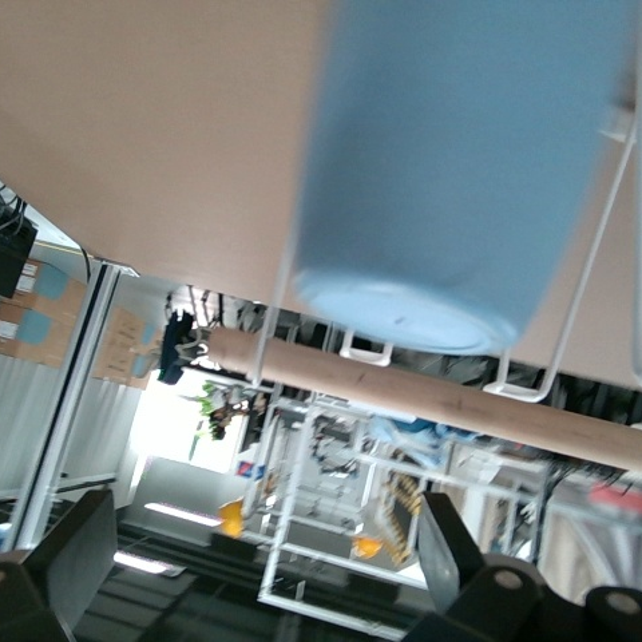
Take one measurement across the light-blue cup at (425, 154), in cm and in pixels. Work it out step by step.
Real size ≈ 6.1 cm
Edge pixels: (310, 132), (586, 186)
Size in pixels = sqrt((586 - 310)^2 + (186 - 132)^2) = 281 px
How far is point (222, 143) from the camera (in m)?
0.399
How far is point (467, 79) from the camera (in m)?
0.097
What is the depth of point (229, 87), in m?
0.326
